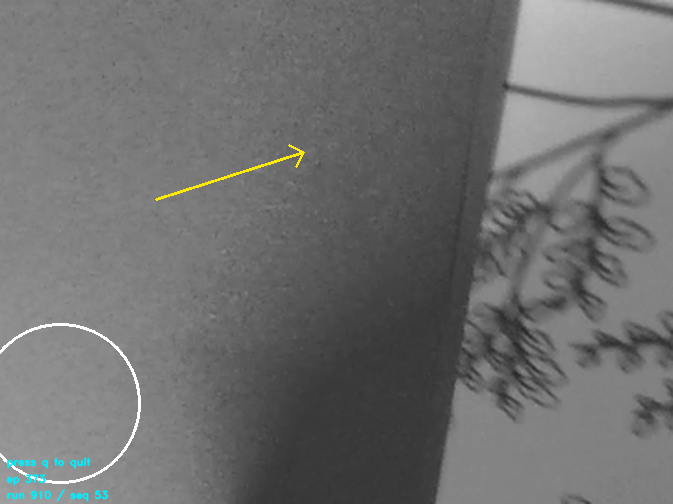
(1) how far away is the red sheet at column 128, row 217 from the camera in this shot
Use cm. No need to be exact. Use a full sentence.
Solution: The red sheet at column 128, row 217 has a depth from the camera of 8 centimetres.
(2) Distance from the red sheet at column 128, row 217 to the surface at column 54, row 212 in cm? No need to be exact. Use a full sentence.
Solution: The Euclidean distance from the surface at column 54, row 212 to the red sheet at column 128, row 217 measures 1 centimetre.
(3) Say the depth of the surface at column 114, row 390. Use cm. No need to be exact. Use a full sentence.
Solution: Measured from the camera, the surface at column 114, row 390 is 8 centimetres away.
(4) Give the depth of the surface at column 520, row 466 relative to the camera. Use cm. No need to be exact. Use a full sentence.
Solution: From where the picture was taken, the surface at column 520, row 466 is about 7 centimetres away.
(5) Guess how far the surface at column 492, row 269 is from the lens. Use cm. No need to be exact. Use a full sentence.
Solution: The distance from the camera to the surface at column 492, row 269 comes out to 7 centimetres.
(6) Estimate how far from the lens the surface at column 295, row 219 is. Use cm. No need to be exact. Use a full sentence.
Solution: From the viewpoint of this photo, the surface at column 295, row 219 is 7 centimetres away.
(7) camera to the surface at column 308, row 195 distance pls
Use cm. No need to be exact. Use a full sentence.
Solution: From the lens, the surface at column 308, row 195 is about 7 centimetres away.
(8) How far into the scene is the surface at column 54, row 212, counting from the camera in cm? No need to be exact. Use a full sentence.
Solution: From where the picture was taken, the surface at column 54, row 212 is about 8 centimetres away.
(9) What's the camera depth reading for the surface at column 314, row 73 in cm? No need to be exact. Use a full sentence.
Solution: The surface at column 314, row 73 has a depth from the camera of 7 centimetres.
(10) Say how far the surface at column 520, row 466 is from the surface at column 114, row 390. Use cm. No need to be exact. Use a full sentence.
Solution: The surface at column 520, row 466 and the surface at column 114, row 390 sit about 5 centimetres from each other.
